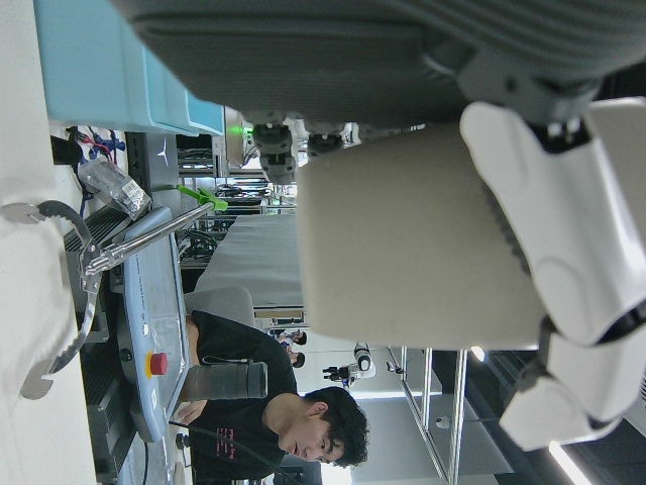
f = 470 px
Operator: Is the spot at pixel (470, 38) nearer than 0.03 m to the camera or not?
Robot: no
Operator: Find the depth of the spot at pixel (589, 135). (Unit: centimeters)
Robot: 7.3 cm
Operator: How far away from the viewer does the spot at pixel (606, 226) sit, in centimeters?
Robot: 7.3 cm
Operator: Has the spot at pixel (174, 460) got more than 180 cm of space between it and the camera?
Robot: no
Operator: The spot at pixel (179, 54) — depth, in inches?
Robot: 3.1 in
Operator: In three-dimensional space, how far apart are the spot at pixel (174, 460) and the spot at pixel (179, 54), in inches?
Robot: 46.3 in
